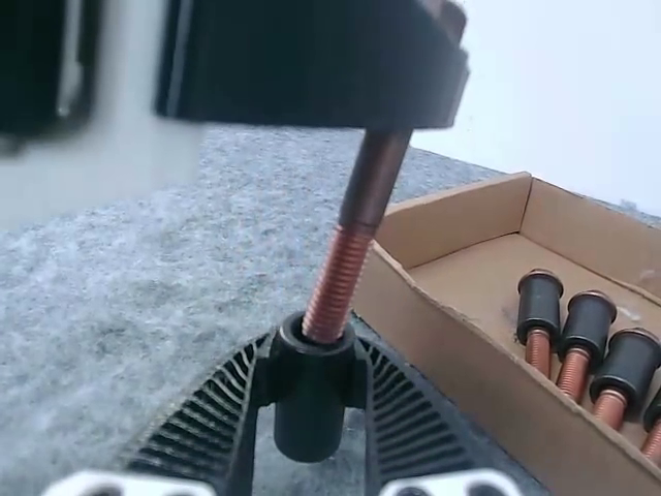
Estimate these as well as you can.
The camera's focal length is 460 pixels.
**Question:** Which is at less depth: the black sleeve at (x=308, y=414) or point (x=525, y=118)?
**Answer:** The black sleeve at (x=308, y=414).

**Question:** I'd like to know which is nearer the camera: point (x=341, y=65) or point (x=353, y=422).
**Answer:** Point (x=341, y=65).

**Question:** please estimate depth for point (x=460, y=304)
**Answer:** 0.232 m.

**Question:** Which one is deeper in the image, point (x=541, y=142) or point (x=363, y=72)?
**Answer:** Point (x=541, y=142).

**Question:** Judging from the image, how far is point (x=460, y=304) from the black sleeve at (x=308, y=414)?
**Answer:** 0.137 m.

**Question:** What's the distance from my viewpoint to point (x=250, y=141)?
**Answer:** 0.412 m.

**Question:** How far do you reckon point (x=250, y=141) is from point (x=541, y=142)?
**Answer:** 0.251 m.

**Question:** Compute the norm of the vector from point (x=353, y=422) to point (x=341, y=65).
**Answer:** 0.136 m.

